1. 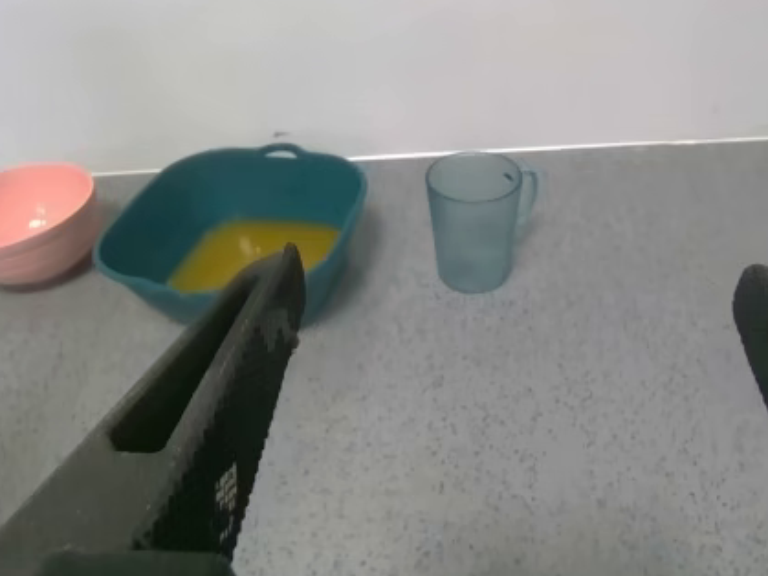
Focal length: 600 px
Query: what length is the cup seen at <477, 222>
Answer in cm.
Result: 12.9 cm end to end.
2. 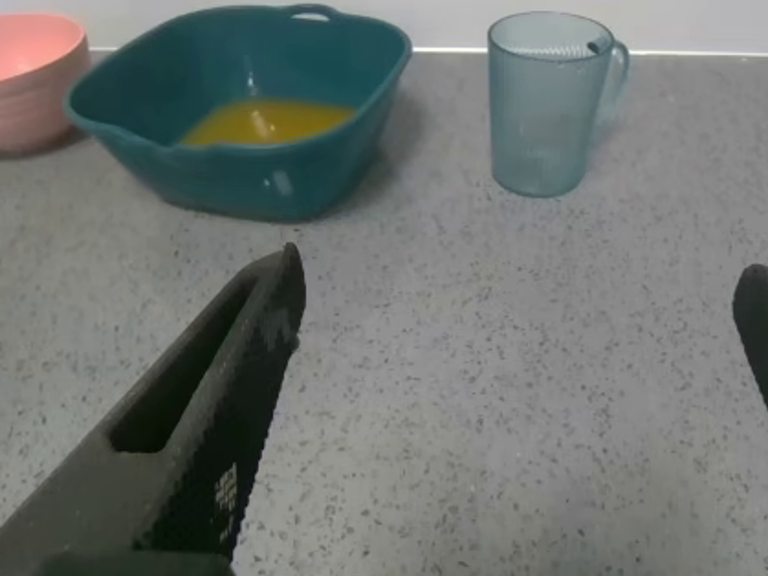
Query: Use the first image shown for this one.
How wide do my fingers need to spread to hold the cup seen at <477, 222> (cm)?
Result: Something like 8.0 cm.
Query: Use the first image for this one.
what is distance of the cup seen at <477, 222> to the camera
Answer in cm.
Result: The camera is 50.6 cm from the cup seen at <477, 222>.
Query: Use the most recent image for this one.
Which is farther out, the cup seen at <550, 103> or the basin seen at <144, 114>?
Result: That would be the basin.
